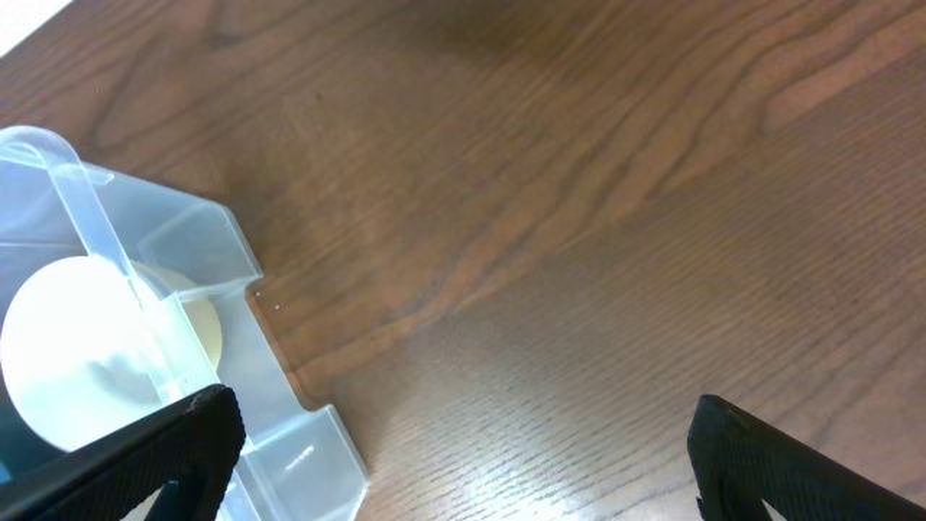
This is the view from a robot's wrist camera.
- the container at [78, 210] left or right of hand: left
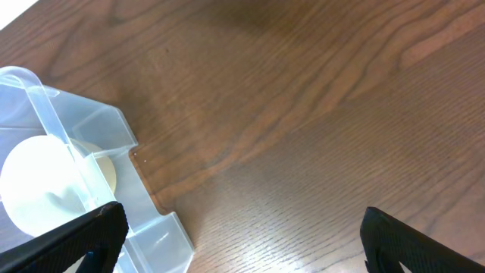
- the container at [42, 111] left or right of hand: left
